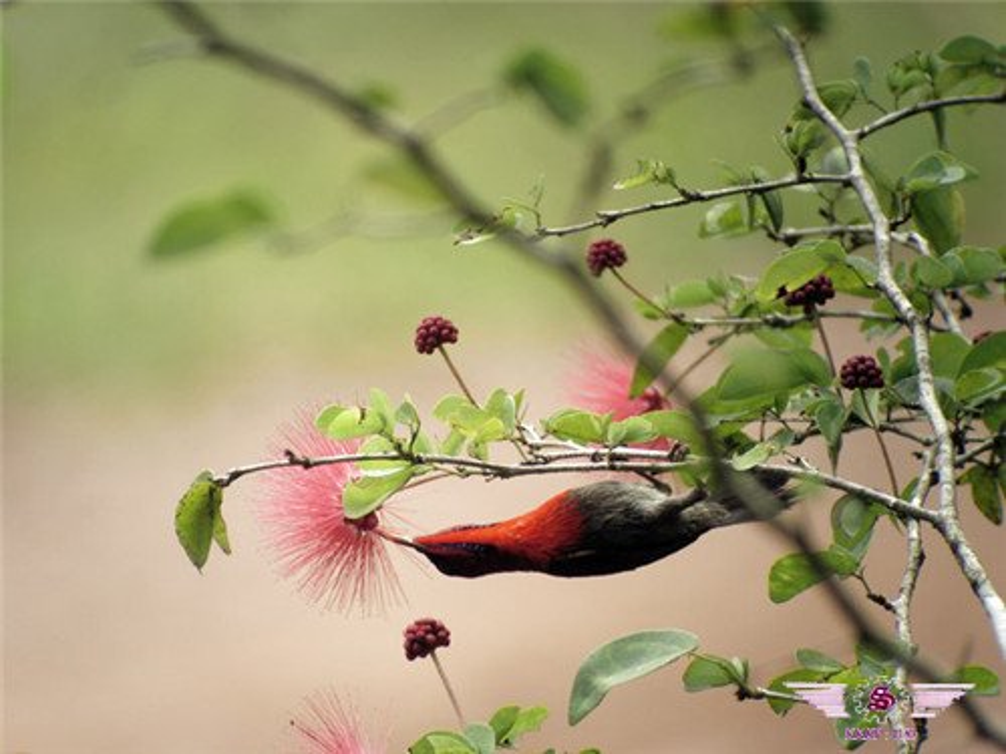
How far does the camera sit from the pink powderpuff flower at (324, 527), in centimeters? Round it.
=> 59 cm.
What's the length of the vector from the green leaf at (624, 666) to the pink powderpuff flower at (324, 527), in centimeters? Round it.
=> 10 cm.
If you measured the green leaf at (624, 666) with a tape, what would you get along its longest side, in centimeters? Round it.
=> 3 cm.
Identify the larger of the pink powderpuff flower at (324, 527) and the bird.
=> The bird.
